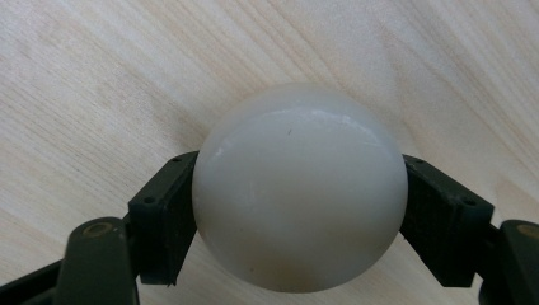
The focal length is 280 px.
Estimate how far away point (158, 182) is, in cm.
7.4
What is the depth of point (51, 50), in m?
0.096
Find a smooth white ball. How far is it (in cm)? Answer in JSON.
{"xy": [300, 183], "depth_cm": 7.4}
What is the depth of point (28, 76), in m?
0.098
